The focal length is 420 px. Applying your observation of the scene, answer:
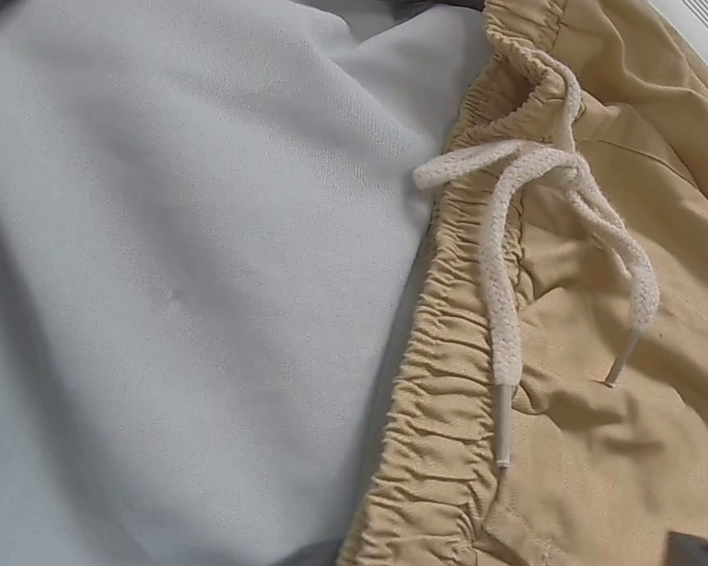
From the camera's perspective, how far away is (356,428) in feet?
0.319

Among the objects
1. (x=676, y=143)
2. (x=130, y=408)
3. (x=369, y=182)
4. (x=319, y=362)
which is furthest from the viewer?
(x=676, y=143)

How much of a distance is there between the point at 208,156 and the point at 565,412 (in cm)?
11.7

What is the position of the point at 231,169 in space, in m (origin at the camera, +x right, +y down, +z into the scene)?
(-0.028, -0.025, 0.098)

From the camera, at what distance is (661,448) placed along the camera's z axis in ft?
0.385

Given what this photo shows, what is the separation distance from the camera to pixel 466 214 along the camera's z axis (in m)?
0.123

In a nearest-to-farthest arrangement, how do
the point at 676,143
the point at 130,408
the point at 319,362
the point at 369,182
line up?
the point at 130,408 → the point at 319,362 → the point at 369,182 → the point at 676,143

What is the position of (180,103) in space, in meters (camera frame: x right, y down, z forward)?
(-0.040, -0.040, 0.094)

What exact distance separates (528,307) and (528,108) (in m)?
0.065

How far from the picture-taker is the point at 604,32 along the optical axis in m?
0.126

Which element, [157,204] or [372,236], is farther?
[372,236]

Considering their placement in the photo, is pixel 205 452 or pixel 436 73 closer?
pixel 205 452

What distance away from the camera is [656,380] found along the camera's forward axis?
0.425 feet

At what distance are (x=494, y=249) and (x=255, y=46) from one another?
8.3 centimetres

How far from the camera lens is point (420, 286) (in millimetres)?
123

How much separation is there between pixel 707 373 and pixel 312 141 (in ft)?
0.566

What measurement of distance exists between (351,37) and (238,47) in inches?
1.67

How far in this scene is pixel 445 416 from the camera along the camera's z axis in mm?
96

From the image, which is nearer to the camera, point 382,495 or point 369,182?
point 382,495

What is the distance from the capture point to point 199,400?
0.273 ft

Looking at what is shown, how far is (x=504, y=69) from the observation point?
0.132m

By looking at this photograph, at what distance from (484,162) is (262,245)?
0.071 metres

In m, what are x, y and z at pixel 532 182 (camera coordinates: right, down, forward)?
(0.057, -0.035, 0.129)
